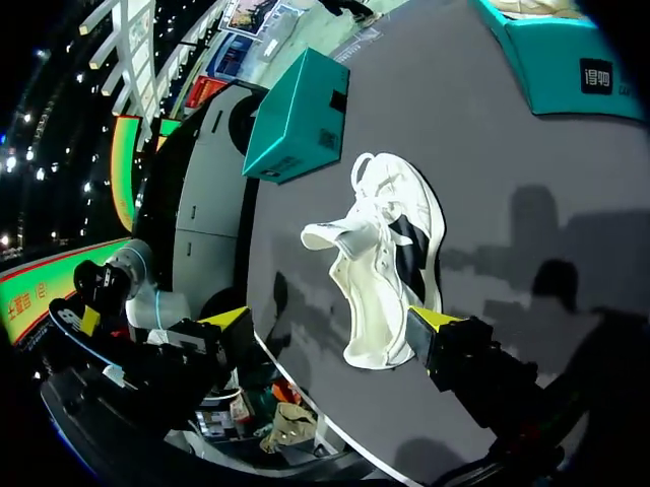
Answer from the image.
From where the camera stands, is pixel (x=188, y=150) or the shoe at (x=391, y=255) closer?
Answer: shoe at (x=391, y=255)
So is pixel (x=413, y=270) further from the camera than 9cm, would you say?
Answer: Yes.
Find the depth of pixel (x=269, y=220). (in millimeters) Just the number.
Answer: 788
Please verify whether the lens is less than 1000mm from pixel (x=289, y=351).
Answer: Yes.
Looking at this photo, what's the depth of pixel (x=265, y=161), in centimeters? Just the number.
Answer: 52.5
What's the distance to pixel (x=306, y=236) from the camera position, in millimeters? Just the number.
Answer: 207
